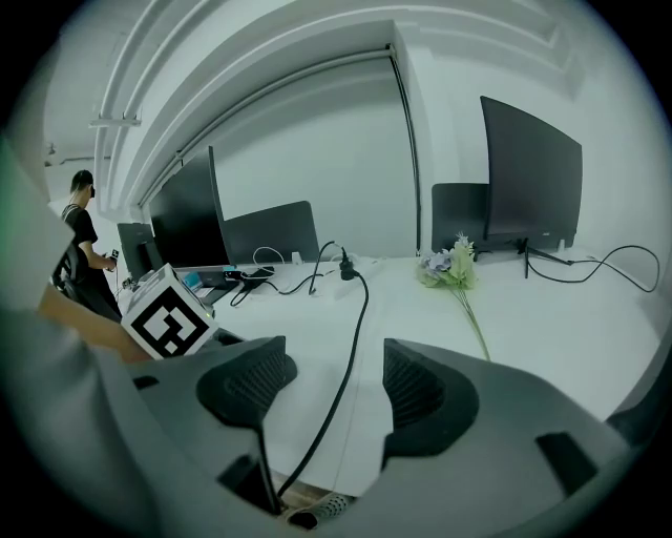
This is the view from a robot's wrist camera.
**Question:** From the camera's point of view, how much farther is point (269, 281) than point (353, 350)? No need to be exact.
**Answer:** 32 cm

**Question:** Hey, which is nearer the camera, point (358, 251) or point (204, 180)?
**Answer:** Point (204, 180)

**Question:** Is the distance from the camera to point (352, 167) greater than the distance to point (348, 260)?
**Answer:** Yes

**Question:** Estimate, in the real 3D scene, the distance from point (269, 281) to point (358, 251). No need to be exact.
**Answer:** 50 cm

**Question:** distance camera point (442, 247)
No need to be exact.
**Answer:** 49 cm

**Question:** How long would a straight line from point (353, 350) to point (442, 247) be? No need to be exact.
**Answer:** 48 cm

